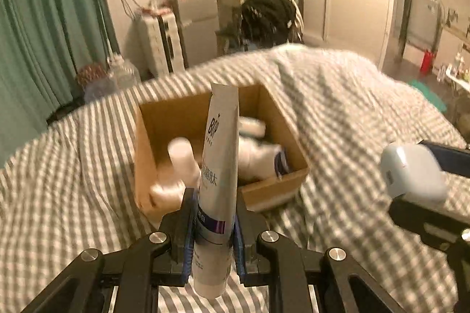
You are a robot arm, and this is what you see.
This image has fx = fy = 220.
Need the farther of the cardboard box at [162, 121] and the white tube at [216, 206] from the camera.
The cardboard box.

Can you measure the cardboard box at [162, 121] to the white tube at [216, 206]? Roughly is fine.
32 centimeters.

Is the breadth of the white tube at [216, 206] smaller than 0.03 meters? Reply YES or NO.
YES.

